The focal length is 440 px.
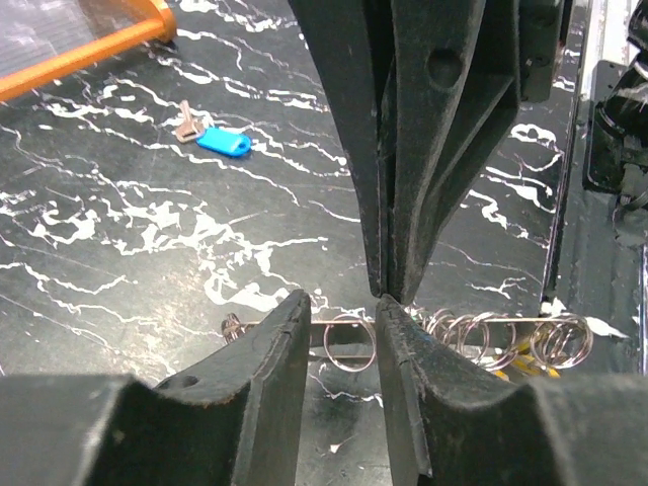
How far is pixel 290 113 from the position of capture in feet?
1.29

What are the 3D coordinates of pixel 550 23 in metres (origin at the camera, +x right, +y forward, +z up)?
(0.059, 0.111, 0.057)

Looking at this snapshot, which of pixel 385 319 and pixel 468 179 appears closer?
pixel 385 319

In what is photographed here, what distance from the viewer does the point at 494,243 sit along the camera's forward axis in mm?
324

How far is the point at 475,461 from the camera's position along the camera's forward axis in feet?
0.15

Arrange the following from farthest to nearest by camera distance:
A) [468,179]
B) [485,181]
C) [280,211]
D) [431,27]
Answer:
[485,181], [280,211], [468,179], [431,27]

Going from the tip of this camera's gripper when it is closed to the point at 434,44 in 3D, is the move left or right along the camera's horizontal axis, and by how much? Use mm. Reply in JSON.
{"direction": "right", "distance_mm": 18}

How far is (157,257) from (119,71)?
0.22 meters

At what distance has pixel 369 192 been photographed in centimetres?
12.7

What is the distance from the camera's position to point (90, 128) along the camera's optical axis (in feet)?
1.22

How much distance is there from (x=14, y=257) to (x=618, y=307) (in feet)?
1.37

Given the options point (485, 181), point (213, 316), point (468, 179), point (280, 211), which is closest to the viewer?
point (468, 179)

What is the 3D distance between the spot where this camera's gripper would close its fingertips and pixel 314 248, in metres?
0.17

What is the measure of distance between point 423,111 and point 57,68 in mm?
385

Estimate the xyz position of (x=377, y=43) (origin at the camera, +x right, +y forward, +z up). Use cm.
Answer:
(1.3, 10.3, 4.7)

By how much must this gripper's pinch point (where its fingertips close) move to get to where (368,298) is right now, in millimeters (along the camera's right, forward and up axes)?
(24, 145, -18)

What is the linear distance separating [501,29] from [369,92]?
3.9 centimetres

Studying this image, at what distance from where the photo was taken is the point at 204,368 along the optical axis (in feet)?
0.28

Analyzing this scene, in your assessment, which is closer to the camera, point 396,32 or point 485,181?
point 396,32

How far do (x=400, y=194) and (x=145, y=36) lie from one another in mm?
390

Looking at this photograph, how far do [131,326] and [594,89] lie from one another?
18.71 inches

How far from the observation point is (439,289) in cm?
30.0

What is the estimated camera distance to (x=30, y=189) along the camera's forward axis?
13.12 inches

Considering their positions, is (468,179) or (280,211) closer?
(468,179)

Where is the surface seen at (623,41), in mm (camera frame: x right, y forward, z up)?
(359, 502, 243)

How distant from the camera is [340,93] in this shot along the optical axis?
0.11m

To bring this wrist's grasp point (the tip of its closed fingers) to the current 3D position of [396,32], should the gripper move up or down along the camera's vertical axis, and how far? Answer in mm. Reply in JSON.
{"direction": "up", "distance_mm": 66}
